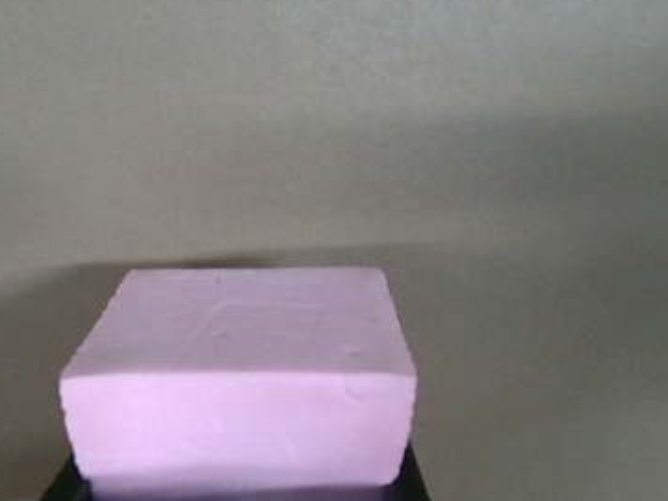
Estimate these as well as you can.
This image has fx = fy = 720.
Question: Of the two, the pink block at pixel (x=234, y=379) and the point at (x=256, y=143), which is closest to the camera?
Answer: The pink block at pixel (x=234, y=379), by the look of it.

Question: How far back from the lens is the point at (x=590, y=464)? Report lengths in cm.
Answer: That's 28.3 cm.

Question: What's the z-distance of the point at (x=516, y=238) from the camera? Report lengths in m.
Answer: That's 0.251 m.

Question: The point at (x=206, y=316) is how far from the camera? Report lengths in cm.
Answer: I'd say 15.4 cm.

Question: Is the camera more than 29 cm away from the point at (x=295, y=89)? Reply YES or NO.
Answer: NO

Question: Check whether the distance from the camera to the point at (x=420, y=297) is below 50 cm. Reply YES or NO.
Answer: YES

